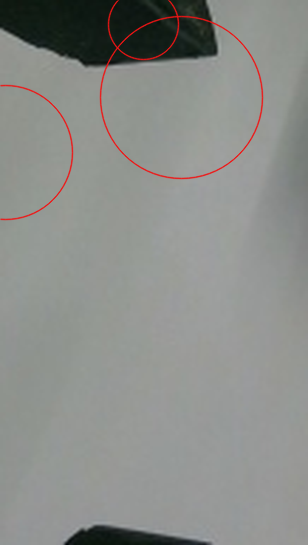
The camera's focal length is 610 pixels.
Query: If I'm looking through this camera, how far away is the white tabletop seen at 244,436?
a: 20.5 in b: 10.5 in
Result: b
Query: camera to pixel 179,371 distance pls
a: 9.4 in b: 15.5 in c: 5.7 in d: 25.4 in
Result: a
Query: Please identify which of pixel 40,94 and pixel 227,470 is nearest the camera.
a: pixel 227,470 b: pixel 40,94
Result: b
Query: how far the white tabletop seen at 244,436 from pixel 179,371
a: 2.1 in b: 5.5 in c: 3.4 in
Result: a
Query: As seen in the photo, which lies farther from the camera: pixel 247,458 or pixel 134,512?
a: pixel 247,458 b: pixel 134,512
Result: a
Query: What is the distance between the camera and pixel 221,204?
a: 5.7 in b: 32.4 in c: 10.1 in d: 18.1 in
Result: c
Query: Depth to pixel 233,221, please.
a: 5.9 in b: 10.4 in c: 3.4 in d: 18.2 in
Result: b
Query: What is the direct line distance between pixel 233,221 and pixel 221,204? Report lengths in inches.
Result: 0.4 in
